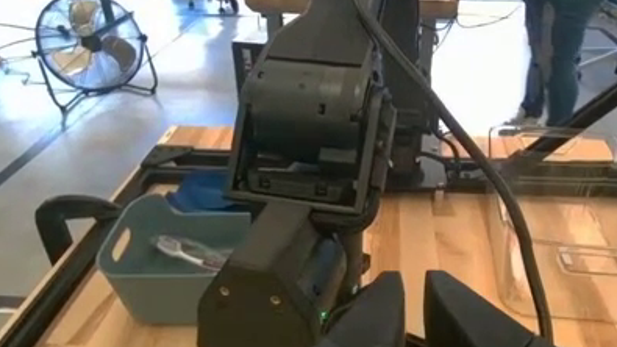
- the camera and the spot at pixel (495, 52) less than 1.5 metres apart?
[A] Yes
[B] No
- [B] No
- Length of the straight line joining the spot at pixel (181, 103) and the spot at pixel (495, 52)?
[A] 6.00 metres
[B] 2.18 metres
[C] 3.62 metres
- [B] 2.18 metres
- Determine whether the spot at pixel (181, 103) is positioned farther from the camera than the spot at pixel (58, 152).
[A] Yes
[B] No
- [A] Yes
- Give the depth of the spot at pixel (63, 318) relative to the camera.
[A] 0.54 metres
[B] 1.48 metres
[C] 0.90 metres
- [A] 0.54 metres
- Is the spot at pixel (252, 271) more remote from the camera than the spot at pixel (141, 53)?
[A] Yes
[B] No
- [B] No
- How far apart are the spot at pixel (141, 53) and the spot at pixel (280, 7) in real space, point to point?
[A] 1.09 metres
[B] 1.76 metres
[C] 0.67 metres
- [B] 1.76 metres
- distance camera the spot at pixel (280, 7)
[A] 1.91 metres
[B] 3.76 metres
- [A] 1.91 metres
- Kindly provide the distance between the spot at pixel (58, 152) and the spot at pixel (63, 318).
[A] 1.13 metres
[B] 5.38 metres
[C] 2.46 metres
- [C] 2.46 metres
